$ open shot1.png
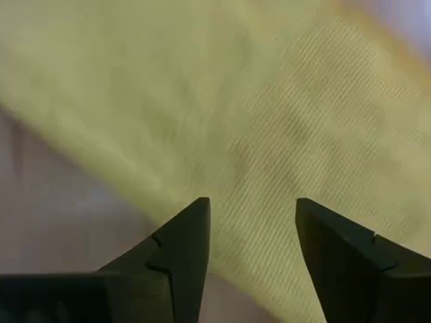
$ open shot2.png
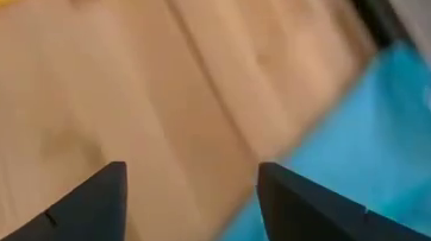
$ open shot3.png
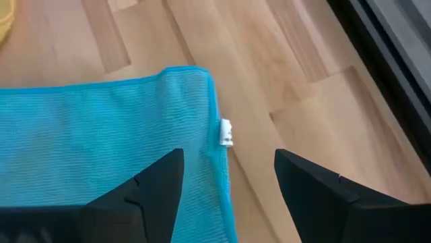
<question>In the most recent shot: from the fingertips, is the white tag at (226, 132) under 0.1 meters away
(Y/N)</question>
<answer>Y</answer>
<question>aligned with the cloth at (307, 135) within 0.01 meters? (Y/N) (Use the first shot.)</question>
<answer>N</answer>
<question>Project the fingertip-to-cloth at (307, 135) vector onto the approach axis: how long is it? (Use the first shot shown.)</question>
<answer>The fingertips would come level with the cloth at (307, 135) after a forward move of 0.047 meters.</answer>
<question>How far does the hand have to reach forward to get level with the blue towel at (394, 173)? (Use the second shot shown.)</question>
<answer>For the fingertips to be even with the blue towel at (394, 173), the arm must advance 0.148 meters.</answer>
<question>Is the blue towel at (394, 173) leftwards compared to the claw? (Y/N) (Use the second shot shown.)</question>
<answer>N</answer>
